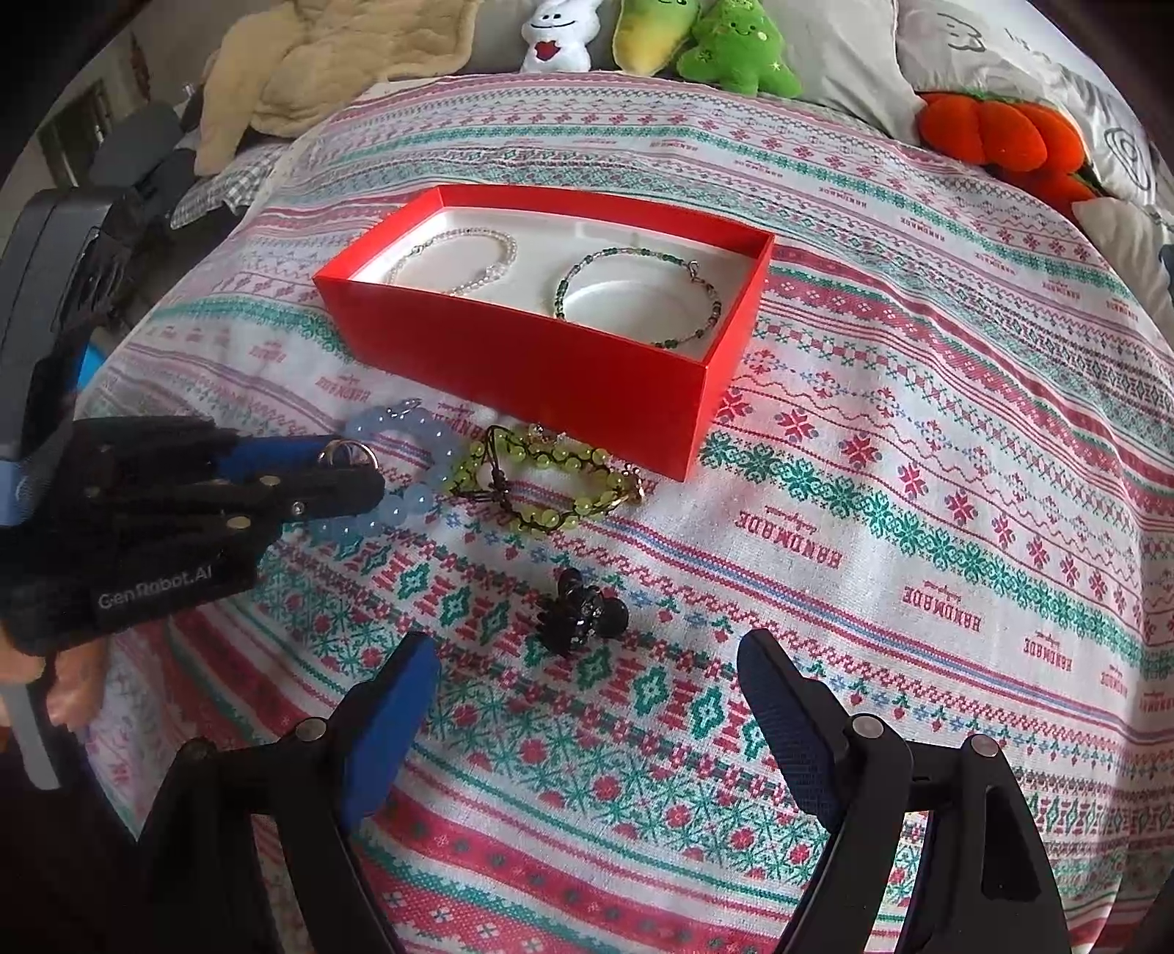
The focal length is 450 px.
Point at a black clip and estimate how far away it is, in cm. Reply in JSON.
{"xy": [580, 620], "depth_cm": 12.6}
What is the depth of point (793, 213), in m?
0.242
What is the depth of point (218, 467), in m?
0.125
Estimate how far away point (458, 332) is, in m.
0.147
